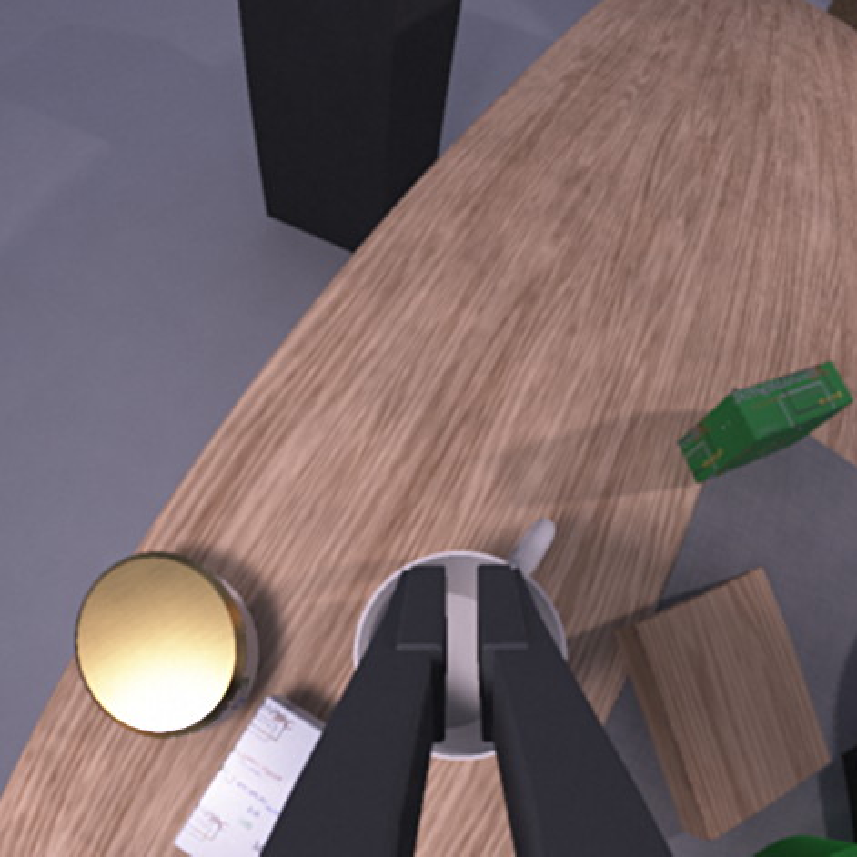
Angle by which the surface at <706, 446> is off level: 90 deg
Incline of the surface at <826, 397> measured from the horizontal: 1 deg
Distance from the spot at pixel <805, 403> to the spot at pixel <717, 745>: 7 inches
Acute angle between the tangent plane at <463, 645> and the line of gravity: 90 deg
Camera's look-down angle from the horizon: 65 deg
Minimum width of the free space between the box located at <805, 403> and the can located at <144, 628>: 10 inches
